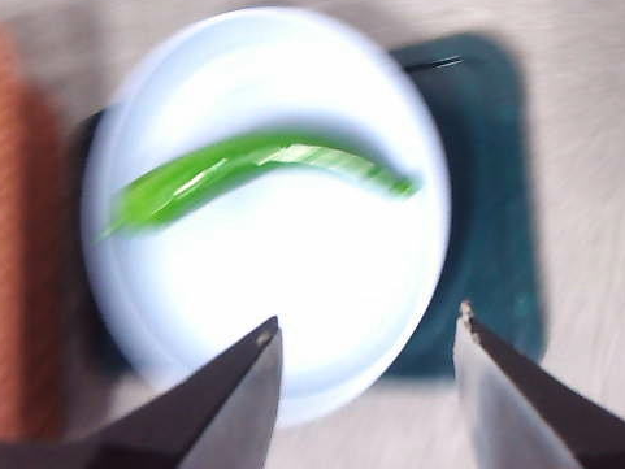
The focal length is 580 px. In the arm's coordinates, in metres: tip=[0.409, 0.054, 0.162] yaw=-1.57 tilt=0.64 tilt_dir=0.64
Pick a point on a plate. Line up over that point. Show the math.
Plate: at (372, 338)
Going straight down, the gripper lands at: (495, 314)
Error right in the picture ~ -0.055 m
Error up in the picture ~ -0.012 m
Picture right, in the arm's axes = (cos(yaw), sin(yaw)) = (cos(-1.57), sin(-1.57)) = (0.001, -1.000)
Picture up, in the arm's axes = (-sin(yaw), cos(yaw)) = (1.000, 0.001)
Move = error right * picture right + error up * picture up = -0.055 * (0.001, -1.000) + (-0.012) * (1.000, 0.001) = (-0.012, 0.055) m
Target = tip + move = (0.409, 0.054) + (-0.012, 0.055) = (0.397, 0.109) m
Distance to move = sqrt((-0.012)**2 + 0.055**2) = 0.056 m
Lined up before the move (within 0.02 m)? 0.056 >= 0.02, so no
